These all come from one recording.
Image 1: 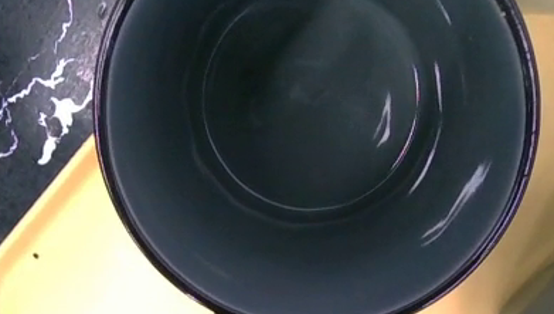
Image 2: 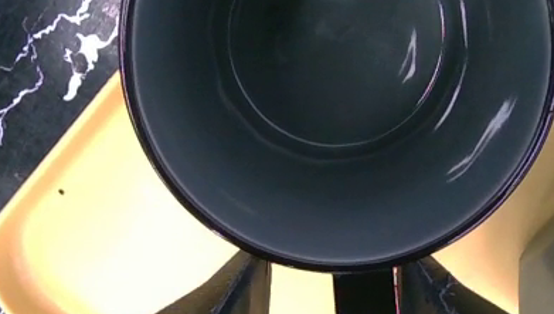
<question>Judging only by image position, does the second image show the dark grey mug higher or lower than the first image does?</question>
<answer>higher</answer>
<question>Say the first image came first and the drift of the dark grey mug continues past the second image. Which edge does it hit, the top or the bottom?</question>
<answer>the top</answer>
